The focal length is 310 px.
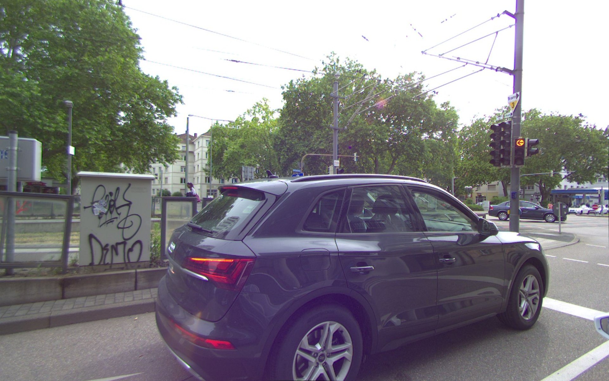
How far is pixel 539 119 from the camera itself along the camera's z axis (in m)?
58.2

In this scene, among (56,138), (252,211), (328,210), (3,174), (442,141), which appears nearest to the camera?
(252,211)

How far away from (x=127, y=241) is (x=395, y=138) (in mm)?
35792

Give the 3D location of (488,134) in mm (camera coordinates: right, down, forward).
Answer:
(5983, -1851, 10266)

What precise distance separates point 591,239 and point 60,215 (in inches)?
594

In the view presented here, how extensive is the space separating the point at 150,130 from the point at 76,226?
30335 mm

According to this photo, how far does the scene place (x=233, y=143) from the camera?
5992 centimetres

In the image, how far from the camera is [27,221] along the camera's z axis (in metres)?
10.2

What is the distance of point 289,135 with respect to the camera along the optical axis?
45.4 meters

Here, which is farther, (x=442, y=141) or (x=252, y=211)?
(x=442, y=141)

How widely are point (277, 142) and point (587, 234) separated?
121ft

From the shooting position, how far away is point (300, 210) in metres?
2.27

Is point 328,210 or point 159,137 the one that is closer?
point 328,210

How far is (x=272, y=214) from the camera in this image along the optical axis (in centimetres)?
213

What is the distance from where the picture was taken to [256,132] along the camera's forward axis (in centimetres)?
5395

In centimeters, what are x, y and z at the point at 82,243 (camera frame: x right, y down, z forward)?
(-282, 62, 392)

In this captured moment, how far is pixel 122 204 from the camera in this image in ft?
13.6

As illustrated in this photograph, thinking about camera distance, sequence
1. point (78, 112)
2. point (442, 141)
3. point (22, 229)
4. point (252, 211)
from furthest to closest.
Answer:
point (442, 141), point (78, 112), point (22, 229), point (252, 211)

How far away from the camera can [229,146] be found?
5375cm

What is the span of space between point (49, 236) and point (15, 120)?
71.6 ft

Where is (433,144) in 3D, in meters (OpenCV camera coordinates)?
(16.30, -5.98, 40.28)

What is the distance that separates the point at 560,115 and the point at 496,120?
6357 centimetres

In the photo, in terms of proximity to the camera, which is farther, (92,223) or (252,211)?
(92,223)
